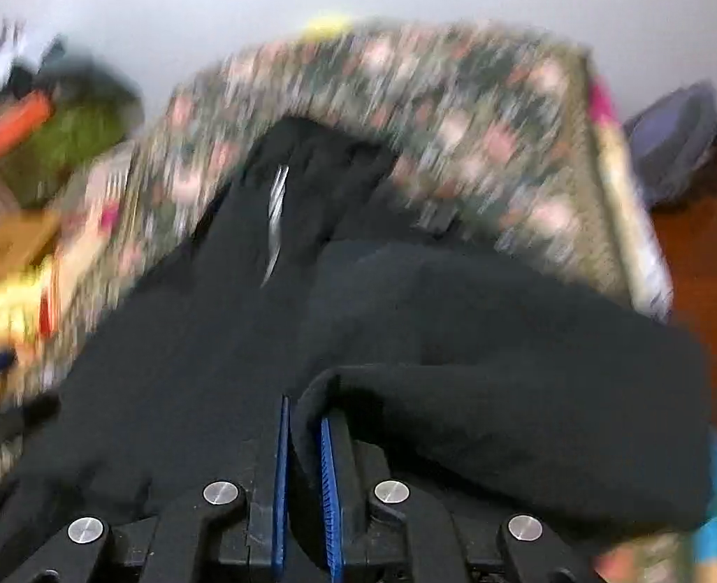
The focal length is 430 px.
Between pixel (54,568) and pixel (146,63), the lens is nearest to pixel (54,568).
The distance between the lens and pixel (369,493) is 0.077 m.
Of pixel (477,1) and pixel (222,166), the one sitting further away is pixel (477,1).
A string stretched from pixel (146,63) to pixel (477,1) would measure 1.240 m.
